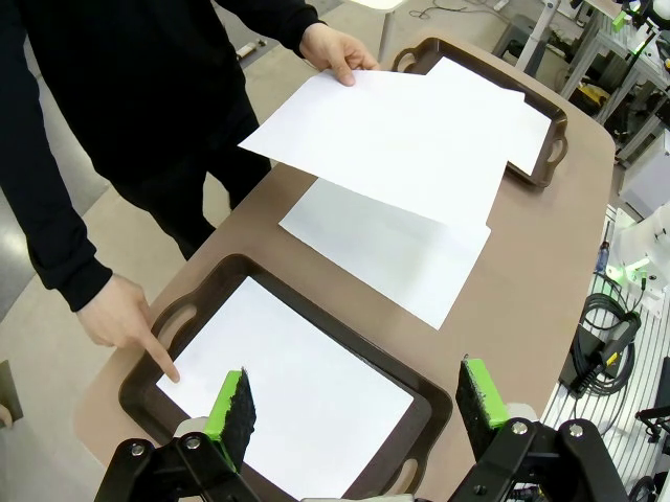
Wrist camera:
farther from camera: the spot at pixel <526, 110> or the spot at pixel <494, 25>? The spot at pixel <494, 25>
the depth at the spot at pixel <61, 375>? 1247 mm
I need to know: is the spot at pixel <481, 441> over 70 mm from the camera? (Y/N) Y
What depth does the camera see the spot at pixel <93, 269> at? 398 mm
What's the distance to the spot at pixel <608, 90> from the camera position? 1916 mm
The spot at pixel <500, 127> is how far from the camera? 389 mm
Between the spot at pixel <608, 90> and the spot at pixel <481, 441>, how far is it? 2843 mm
Measure the spot at pixel <61, 375> to the spot at pixel <526, 110>, straight line. 1868 mm
